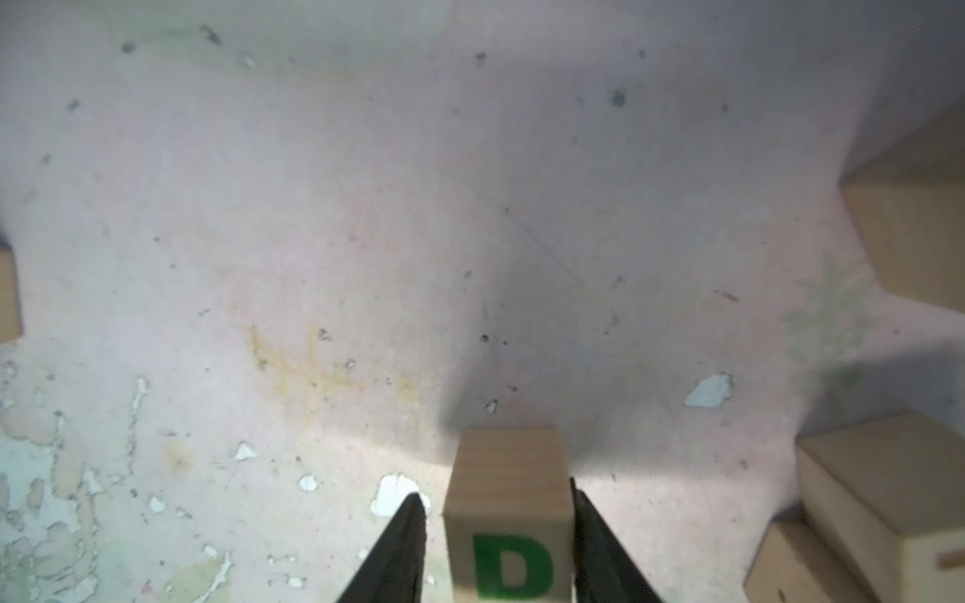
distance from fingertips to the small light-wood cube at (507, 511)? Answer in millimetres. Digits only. 24
